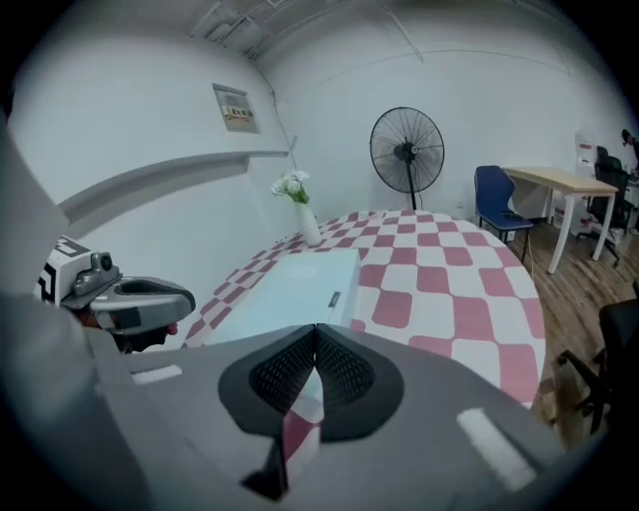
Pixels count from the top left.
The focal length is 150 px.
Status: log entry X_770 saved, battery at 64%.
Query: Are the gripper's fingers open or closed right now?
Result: The gripper looks closed, with its fingertips together.
Query: Any idea how far the point at (239, 309) is from the spot at (290, 286) in cm?
Result: 12.5 centimeters
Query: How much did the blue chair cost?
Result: The photo can't show what the blue chair cost, so I can't tell.
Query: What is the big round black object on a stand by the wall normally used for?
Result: Blowing air to cool people
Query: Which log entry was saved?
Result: The saved log entry is X_770.
